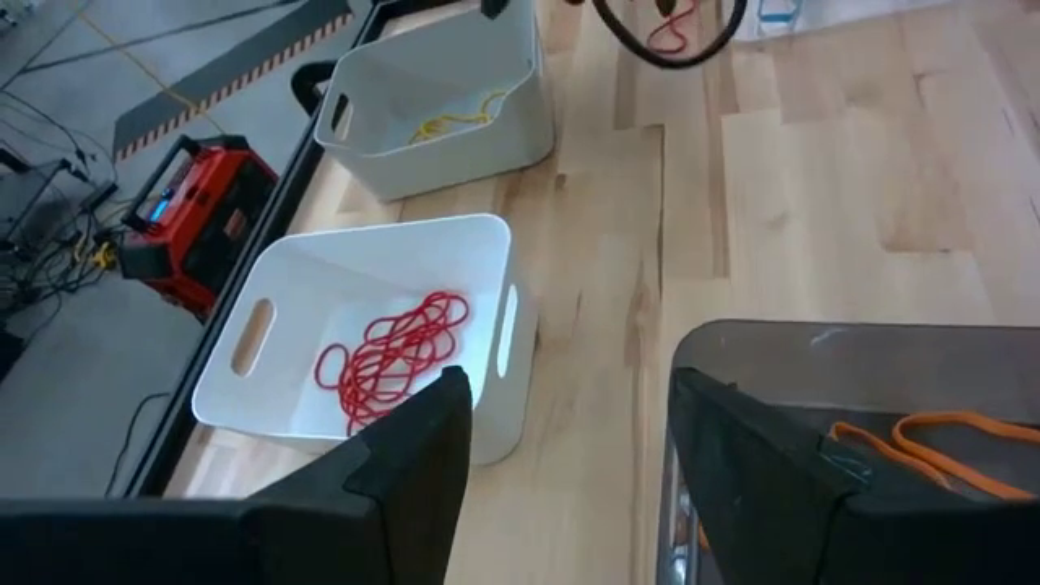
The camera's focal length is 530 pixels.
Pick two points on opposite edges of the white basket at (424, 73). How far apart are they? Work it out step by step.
Real size: about 20.2 cm
Edges: (316, 134), (545, 75)
Apparent size = sqrt((545 - 316)^2 + (134 - 75)^2) = 236 px
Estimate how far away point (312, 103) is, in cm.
62.9
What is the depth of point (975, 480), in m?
0.241
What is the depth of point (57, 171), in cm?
272.9
